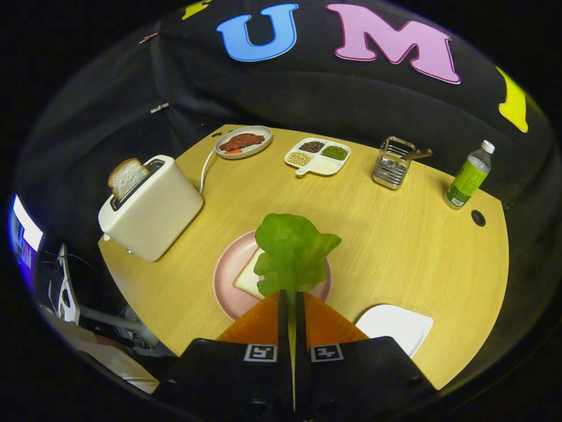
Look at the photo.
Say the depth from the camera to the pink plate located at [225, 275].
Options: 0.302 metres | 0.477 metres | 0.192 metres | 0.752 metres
0.302 metres
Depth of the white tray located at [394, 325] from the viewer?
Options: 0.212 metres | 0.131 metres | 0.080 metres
0.212 metres
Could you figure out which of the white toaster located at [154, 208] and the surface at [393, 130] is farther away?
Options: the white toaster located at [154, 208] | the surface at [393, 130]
the surface at [393, 130]
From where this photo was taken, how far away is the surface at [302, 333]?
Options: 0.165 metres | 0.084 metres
0.084 metres
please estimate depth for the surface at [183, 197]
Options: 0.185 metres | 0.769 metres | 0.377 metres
0.377 metres
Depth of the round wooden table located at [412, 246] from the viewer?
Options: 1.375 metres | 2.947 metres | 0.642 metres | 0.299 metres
0.299 metres
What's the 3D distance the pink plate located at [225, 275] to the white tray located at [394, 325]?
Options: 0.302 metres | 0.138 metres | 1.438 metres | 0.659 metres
0.302 metres
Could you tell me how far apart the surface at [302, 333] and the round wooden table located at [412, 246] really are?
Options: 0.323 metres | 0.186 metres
0.323 metres
